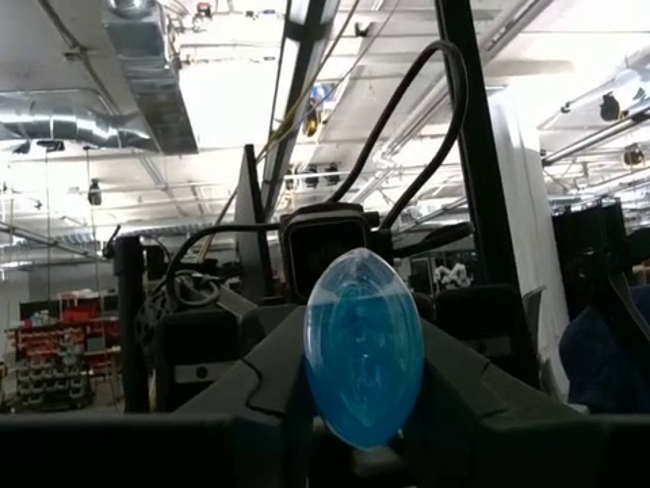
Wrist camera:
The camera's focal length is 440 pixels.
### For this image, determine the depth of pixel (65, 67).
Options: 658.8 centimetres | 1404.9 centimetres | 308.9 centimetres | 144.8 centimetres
308.9 centimetres

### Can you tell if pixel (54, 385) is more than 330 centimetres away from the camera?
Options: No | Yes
Yes

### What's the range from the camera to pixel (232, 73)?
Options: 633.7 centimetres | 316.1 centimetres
316.1 centimetres

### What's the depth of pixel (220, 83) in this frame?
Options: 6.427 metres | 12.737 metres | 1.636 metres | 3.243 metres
3.243 metres

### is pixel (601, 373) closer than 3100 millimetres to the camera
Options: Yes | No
Yes

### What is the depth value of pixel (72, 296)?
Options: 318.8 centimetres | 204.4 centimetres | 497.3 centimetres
497.3 centimetres

